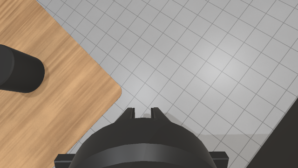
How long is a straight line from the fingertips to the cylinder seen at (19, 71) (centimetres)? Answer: 12.6 cm.
